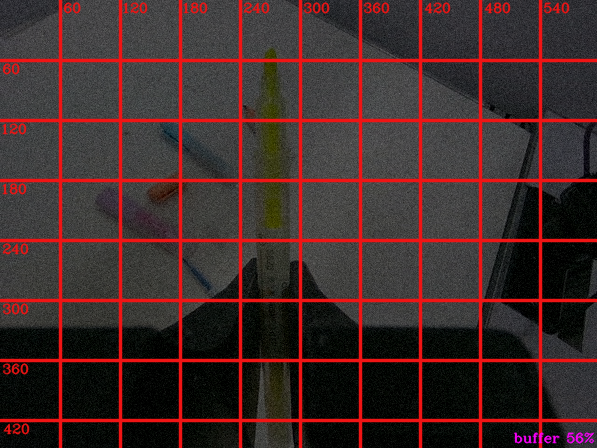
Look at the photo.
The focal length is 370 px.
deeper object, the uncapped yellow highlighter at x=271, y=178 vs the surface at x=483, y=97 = The surface at x=483, y=97
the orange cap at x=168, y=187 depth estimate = 0.41 metres
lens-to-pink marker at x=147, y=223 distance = 0.39 metres
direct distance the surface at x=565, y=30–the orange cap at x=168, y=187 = 0.60 metres
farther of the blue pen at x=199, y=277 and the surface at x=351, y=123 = The surface at x=351, y=123
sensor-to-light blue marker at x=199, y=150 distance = 0.44 metres
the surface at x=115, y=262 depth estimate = 0.38 metres
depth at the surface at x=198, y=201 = 0.43 metres
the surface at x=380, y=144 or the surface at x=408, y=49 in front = The surface at x=380, y=144
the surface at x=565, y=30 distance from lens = 0.53 metres
